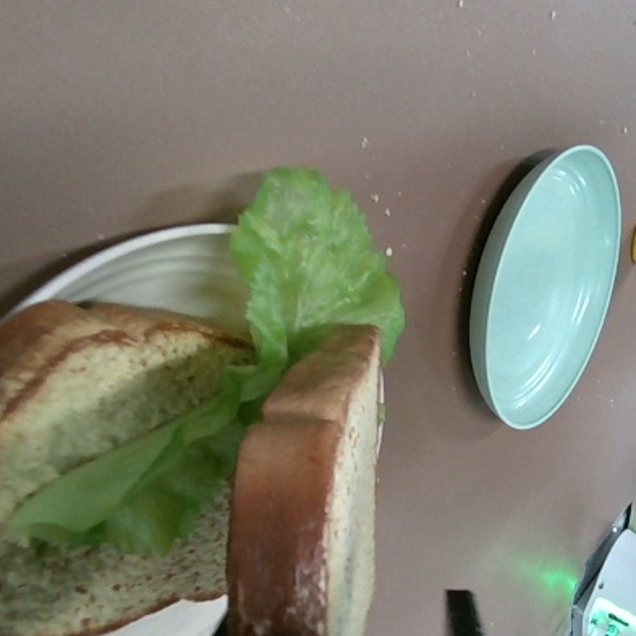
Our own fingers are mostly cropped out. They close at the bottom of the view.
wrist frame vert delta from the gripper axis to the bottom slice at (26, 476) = Up 0.035 m
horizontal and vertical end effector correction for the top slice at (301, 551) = Left 0.004 m, up 0.042 m
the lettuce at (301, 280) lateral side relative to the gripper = Left
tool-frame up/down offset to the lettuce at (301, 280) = Up 0.094 m
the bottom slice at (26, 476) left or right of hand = Left
